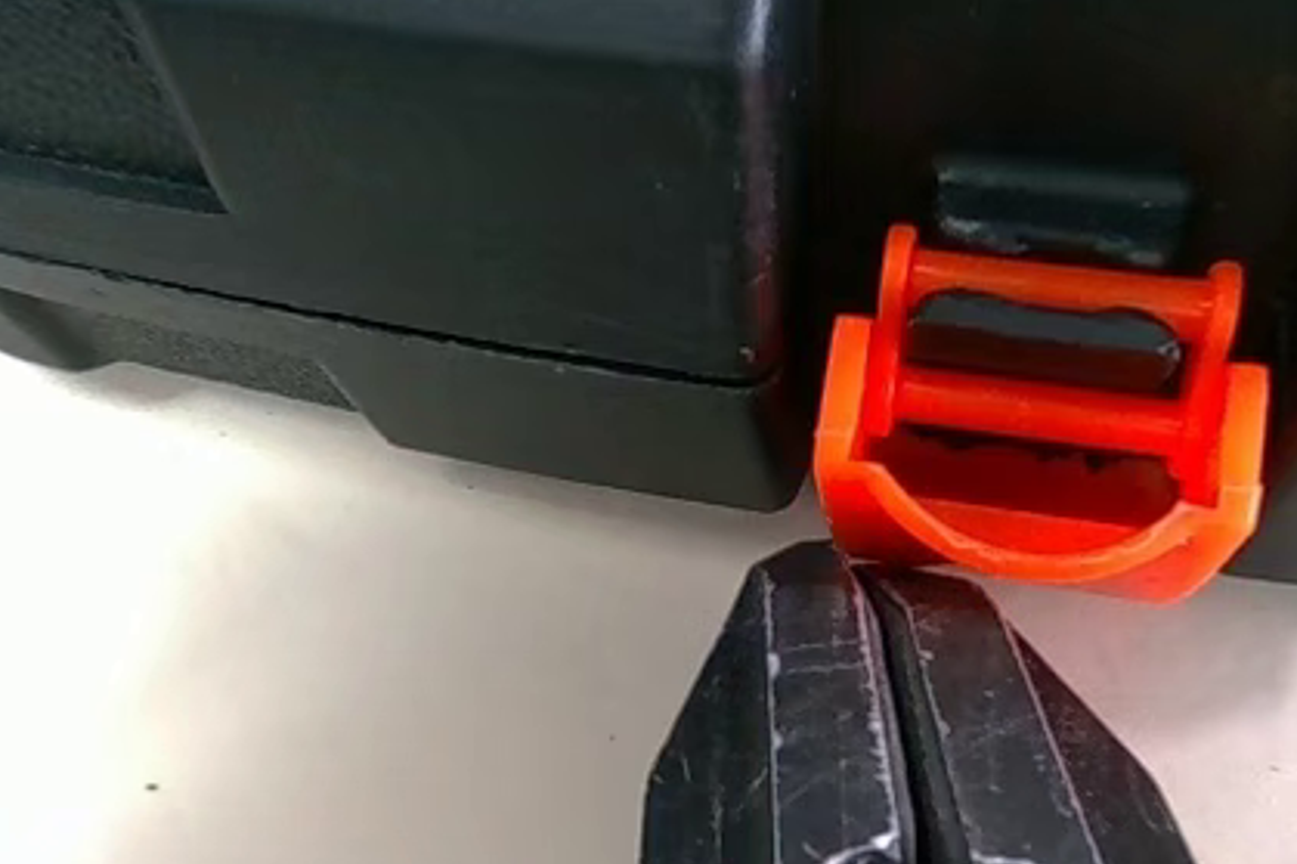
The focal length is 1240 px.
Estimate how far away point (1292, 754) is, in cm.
10.3
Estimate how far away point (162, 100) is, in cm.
7.9
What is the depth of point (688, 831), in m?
0.064
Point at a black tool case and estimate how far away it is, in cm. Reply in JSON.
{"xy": [496, 134], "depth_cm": 7.2}
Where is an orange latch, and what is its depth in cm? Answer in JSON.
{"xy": [1013, 475], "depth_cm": 8.4}
